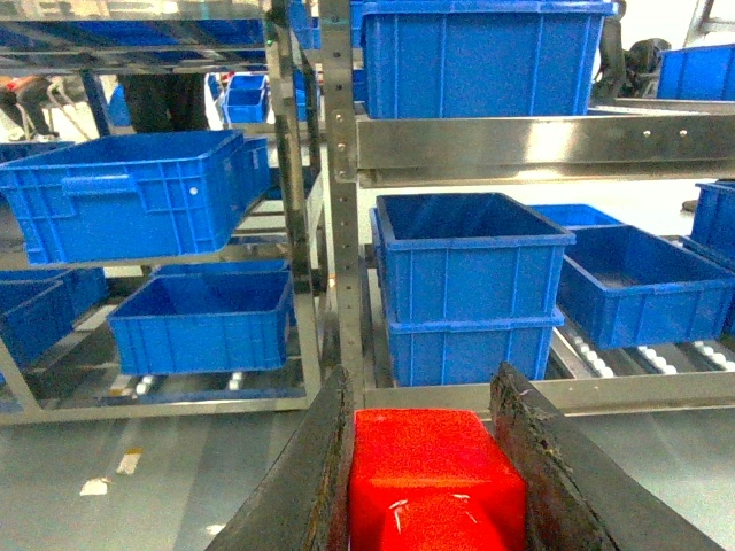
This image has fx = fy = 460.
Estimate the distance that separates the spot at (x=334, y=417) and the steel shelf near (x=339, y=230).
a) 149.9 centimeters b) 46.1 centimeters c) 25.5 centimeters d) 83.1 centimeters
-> d
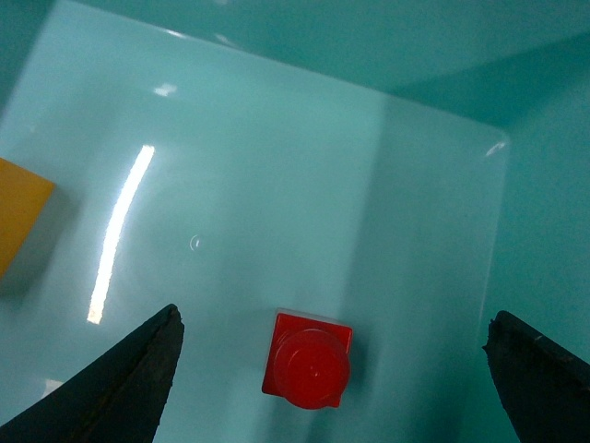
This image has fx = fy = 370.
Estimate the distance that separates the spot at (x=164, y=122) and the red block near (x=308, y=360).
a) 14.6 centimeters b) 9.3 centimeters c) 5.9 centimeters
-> a
